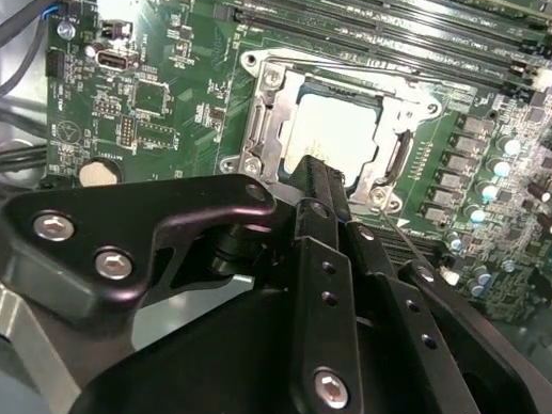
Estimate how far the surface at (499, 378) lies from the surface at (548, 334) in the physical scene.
Approx. 20.7 cm.
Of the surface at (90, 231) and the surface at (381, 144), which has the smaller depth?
The surface at (90, 231).
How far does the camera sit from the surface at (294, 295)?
Approx. 8.3 cm.
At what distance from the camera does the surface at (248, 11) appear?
Approx. 19.5 cm.
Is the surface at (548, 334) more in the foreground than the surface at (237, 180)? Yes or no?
No.
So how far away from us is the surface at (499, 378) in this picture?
Approx. 9.2 cm.
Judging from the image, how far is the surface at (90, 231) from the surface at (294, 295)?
Approx. 3.9 cm.
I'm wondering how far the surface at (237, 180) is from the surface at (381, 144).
Approx. 12.6 cm.
